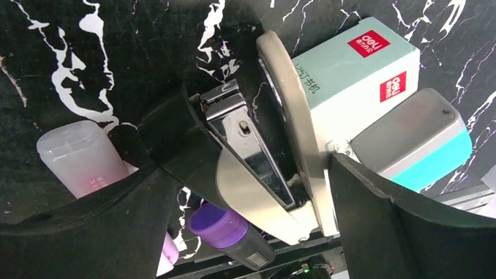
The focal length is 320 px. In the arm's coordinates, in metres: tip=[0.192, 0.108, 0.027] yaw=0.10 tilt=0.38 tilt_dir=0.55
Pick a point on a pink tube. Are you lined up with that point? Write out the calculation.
Pink tube: pixel (82, 159)
Where the gripper would land: (240, 155)
Gap right in the image ≈ -0.061 m
Gap up in the image ≈ 0.021 m
Image right, in the arm's axes = (cos(yaw), sin(yaw)) = (cos(0.10), sin(0.10)) = (0.995, 0.100)
Image up, in the arm's axes = (-sin(yaw), cos(yaw)) = (-0.100, 0.995)
Move = gap right · image right + gap up · image up = -0.061 · (0.995, 0.100) + 0.021 · (-0.100, 0.995) = (-0.063, 0.015) m
New position = tip + move = (0.192, 0.108) + (-0.063, 0.015) = (0.129, 0.123) m
Distance to move = √((-0.063)² + 0.015²) = 0.065 m
Lined up (within 0.02 m)? 0.065 ≥ 0.02, so no
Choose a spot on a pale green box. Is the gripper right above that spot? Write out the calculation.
Pale green box: pixel (345, 75)
Where the gripper would land: (240, 155)
Gap right in the image ≈ 0.041 m
Gap up in the image ≈ 0.042 m
Image right, in the arm's axes = (cos(yaw), sin(yaw)) = (cos(0.10), sin(0.10)) = (0.995, 0.100)
Image up, in the arm's axes = (-sin(yaw), cos(yaw)) = (-0.100, 0.995)
Move = gap right · image right + gap up · image up = 0.041 · (0.995, 0.100) + 0.042 · (-0.100, 0.995) = (0.037, 0.046) m
New position = tip + move = (0.192, 0.108) + (0.037, 0.046) = (0.229, 0.154) m
Distance to move = √(0.037² + 0.046²) = 0.059 m
Lined up (within 0.02 m)? 0.059 ≥ 0.02, so no
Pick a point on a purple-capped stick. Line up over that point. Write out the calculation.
Purple-capped stick: pixel (221, 225)
Where the gripper would land: (240, 155)
Gap right in the image ≈ -0.013 m
Gap up in the image ≈ -0.052 m
Image right, in the arm's axes = (cos(yaw), sin(yaw)) = (cos(0.10), sin(0.10)) = (0.995, 0.100)
Image up, in the arm's axes = (-sin(yaw), cos(yaw)) = (-0.100, 0.995)
Move = gap right · image right + gap up · image up = -0.013 · (0.995, 0.100) + (-0.052) · (-0.100, 0.995) = (-0.008, -0.053) m
New position = tip + move = (0.192, 0.108) + (-0.008, -0.053) = (0.184, 0.055) m
Distance to move = √((-0.008)² + (-0.053)²) = 0.054 m
Lined up already (within 0.02 m)? 0.054 ≥ 0.02, so no
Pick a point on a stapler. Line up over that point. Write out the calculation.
Stapler: pixel (296, 115)
Where the gripper would land: (240, 155)
Gap right in the image ≈ 0.017 m
Gap up in the image ≈ 0.036 m
Image right, in the arm's axes = (cos(yaw), sin(yaw)) = (cos(0.10), sin(0.10)) = (0.995, 0.100)
Image up, in the arm's axes = (-sin(yaw), cos(yaw)) = (-0.100, 0.995)
Move = gap right · image right + gap up · image up = 0.017 · (0.995, 0.100) + 0.036 · (-0.100, 0.995) = (0.013, 0.038) m
New position = tip + move = (0.192, 0.108) + (0.013, 0.038) = (0.205, 0.146) m
Distance to move = √(0.013² + 0.038²) = 0.040 m
Lined up already (within 0.02 m)? 0.040 ≥ 0.02, so no
